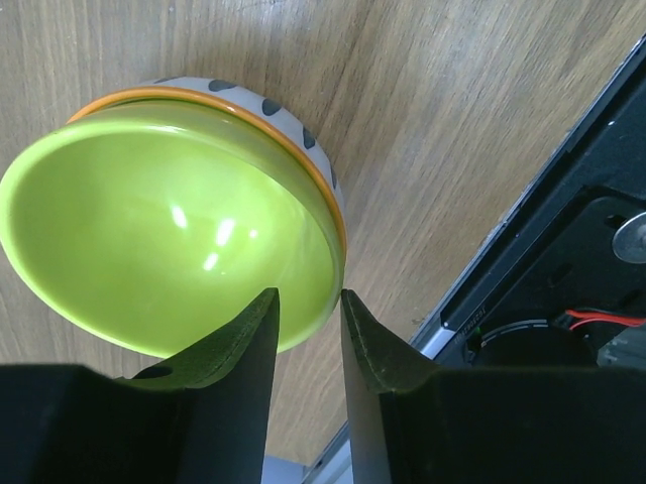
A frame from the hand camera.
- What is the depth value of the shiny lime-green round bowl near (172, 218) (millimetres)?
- Approximately 182 mm
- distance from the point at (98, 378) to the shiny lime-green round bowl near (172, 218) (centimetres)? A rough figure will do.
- Approximately 15 cm
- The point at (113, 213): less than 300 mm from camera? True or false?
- True
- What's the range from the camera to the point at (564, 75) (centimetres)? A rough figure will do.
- Approximately 15 cm
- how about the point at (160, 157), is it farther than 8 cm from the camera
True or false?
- True
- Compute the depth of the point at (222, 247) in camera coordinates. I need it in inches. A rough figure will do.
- Approximately 8 in
